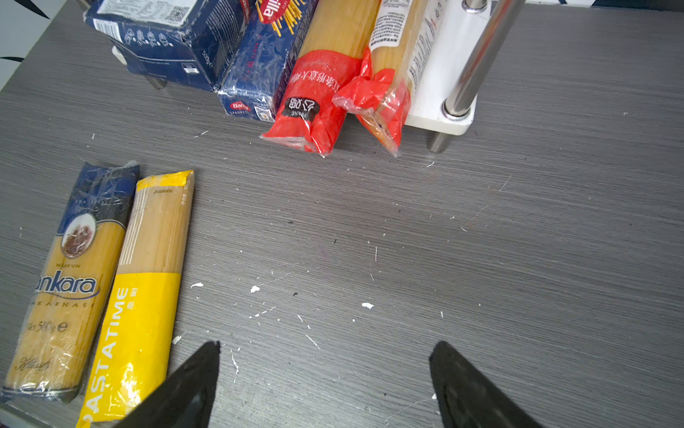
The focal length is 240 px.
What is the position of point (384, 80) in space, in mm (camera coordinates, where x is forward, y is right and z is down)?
(220, 53, -116)

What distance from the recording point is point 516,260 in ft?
0.898

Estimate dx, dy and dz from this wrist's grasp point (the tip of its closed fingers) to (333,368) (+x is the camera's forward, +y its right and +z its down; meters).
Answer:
(0.165, 0.008, 0.104)

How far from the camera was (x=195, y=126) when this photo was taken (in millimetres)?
376

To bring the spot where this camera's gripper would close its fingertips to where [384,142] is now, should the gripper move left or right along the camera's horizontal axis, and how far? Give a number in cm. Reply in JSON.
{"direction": "right", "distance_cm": 5.9}

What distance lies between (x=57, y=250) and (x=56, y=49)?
42.3cm

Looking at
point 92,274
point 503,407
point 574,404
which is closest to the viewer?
point 503,407

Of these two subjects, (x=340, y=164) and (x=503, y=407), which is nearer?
(x=503, y=407)

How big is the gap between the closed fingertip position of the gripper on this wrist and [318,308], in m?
0.192

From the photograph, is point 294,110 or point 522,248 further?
point 522,248

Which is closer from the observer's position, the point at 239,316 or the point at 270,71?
the point at 270,71

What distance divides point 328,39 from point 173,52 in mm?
169

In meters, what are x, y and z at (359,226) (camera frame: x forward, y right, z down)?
(0.303, 0.041, 0.013)

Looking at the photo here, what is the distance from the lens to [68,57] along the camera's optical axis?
1.486 ft

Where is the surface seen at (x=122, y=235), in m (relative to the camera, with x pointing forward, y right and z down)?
(0.321, -0.274, 0.025)

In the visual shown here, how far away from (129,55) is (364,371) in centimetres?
43.3

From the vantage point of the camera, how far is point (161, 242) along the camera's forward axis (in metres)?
0.292

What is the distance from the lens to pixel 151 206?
30.8 centimetres

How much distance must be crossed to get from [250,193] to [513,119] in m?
0.373

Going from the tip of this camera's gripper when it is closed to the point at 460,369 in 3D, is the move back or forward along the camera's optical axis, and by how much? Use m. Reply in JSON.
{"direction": "back", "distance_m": 0.019}

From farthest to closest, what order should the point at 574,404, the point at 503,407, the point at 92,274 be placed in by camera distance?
the point at 92,274
the point at 574,404
the point at 503,407

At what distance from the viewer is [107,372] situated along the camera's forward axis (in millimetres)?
253

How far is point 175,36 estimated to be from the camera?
0.244 meters

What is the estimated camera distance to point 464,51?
0.287 meters

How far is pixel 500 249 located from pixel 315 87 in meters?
0.268

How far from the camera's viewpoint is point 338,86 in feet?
0.814

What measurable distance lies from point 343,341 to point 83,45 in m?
0.681
